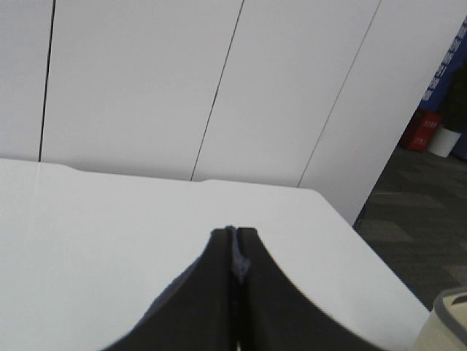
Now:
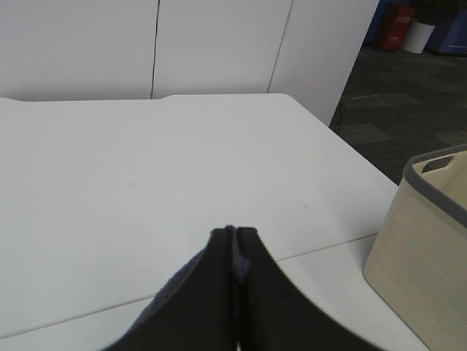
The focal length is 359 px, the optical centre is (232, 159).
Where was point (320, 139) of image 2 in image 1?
[347, 243]
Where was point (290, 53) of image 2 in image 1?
[324, 154]
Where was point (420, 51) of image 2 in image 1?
[446, 155]
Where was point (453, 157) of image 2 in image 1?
out of view
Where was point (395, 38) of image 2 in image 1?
[421, 140]
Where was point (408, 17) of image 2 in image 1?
[435, 123]
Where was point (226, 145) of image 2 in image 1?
hidden
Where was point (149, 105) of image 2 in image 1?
[190, 187]
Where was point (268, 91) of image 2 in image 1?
[298, 185]
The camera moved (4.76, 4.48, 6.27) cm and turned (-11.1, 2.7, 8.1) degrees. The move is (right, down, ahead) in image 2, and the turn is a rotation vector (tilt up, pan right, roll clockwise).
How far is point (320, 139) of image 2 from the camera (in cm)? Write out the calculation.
In image 1: (347, 243)
Lens distortion: small
Without the rotation = (347, 243) rotated by (11.1, -2.7, -8.1) degrees = (332, 156)
Shift in y = 156 − 139 = 17 px
Pixels from centre = 156 − 159 = -3 px
Depth = (focal length × move down − pixels from centre × move ahead) / shift = (359 × 4.48 − (-3) × 6.27) / 17 = (1608.32 − (-18.81)) / 17 = 1627.13 / 17 = 95.7 cm
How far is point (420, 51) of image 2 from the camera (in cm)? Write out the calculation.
In image 1: (446, 155)
Lens distortion: small
Without the rotation = (446, 155) rotated by (11.1, -2.7, -8.1) degrees = (422, 56)
Shift in y = 56 − 51 = 5 px, too small to triangulate
Depth by eye ≈ 537.8 cm
